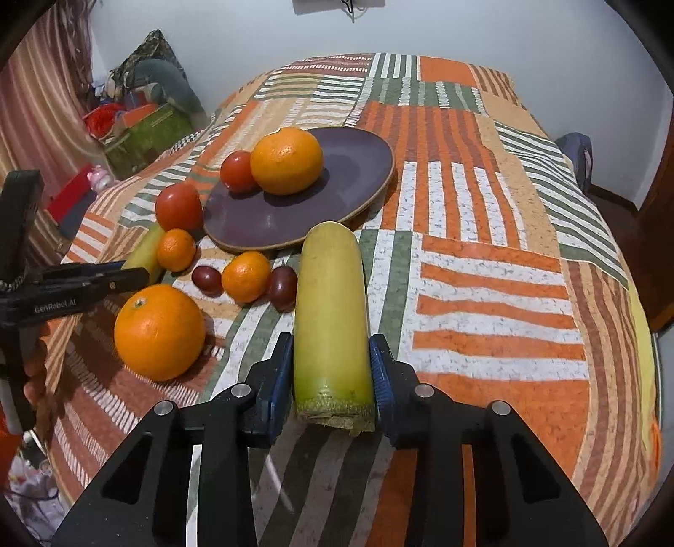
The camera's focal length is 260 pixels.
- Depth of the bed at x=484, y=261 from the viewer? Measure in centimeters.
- Around 15.3 cm
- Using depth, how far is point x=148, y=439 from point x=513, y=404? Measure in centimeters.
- Around 15.0 cm
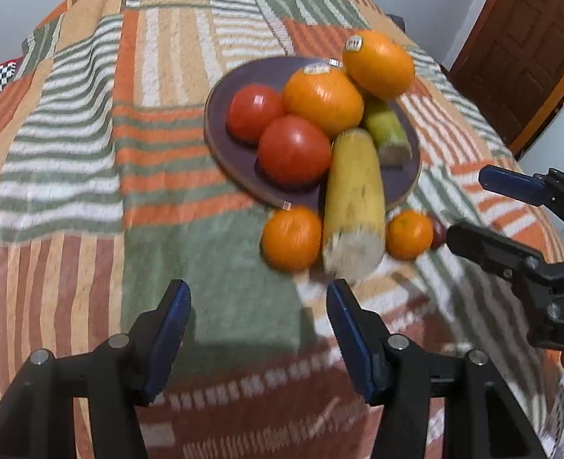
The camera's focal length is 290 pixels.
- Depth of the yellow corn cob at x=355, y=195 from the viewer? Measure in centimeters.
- Around 15.6 cm
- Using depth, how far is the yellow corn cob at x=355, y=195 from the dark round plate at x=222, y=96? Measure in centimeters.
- Around 15.0 cm
